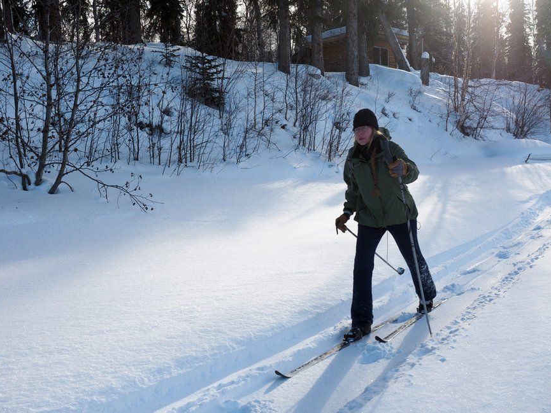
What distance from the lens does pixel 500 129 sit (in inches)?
821

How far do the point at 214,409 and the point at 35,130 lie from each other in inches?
388

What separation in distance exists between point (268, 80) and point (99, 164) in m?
9.34

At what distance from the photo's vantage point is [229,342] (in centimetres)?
336

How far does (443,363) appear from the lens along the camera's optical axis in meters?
3.03

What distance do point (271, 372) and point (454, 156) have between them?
1613 centimetres

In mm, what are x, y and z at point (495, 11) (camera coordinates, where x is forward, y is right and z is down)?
(43314, 21094, -18767)

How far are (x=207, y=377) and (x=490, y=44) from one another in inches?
2150

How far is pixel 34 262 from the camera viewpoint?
5090 millimetres

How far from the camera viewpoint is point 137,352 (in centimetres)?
317

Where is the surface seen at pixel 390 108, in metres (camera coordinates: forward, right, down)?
(19.59, 4.98, -4.23)

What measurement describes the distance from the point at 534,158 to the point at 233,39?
465 inches

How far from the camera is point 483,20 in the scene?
152ft

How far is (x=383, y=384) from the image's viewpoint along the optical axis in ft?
9.45

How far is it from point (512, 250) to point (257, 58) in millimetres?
13639

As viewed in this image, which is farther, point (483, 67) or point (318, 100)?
point (483, 67)

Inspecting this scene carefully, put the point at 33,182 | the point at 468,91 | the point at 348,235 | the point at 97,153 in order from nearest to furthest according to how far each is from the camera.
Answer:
the point at 348,235 → the point at 33,182 → the point at 97,153 → the point at 468,91

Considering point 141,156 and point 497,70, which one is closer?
point 141,156

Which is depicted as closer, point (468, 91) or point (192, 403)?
point (192, 403)

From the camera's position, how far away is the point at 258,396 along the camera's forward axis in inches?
110

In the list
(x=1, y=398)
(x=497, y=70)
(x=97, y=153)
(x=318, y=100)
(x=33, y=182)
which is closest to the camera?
(x=1, y=398)

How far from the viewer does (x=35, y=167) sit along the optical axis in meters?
9.17

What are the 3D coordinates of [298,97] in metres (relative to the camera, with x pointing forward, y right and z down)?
(15.59, 0.79, -3.74)
